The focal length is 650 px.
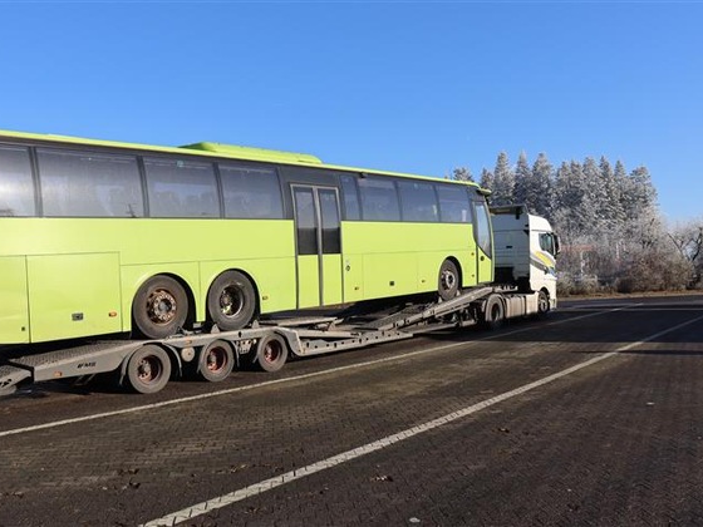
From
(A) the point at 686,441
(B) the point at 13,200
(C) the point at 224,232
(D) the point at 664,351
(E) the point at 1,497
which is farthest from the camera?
(D) the point at 664,351

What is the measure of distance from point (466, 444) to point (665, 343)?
406 inches

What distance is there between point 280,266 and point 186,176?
8.18ft

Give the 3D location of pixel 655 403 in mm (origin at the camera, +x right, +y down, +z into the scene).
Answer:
(4003, 1841, 8586)

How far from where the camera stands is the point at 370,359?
13.4 meters

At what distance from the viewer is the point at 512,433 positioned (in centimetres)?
713

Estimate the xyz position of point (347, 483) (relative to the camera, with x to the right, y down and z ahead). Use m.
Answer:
(-0.04, 1.89, 5.57)

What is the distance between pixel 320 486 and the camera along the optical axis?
5525 mm

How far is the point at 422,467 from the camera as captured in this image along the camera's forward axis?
599 centimetres

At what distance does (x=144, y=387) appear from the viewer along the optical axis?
10026 mm

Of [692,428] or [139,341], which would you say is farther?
[139,341]

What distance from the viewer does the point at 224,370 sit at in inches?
439

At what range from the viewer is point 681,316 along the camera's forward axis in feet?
74.5

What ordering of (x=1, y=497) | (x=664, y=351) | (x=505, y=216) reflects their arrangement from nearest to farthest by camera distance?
(x=1, y=497)
(x=664, y=351)
(x=505, y=216)

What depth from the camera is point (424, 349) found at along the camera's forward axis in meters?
14.8

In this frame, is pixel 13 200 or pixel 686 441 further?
pixel 13 200

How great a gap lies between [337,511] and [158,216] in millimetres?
6786

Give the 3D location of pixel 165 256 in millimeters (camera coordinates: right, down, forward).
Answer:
(-3006, -111, 10434)

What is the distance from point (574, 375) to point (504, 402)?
2560 millimetres

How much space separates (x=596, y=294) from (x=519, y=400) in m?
38.2

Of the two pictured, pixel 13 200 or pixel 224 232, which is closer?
pixel 13 200

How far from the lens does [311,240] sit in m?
12.9

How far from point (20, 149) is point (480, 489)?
745cm
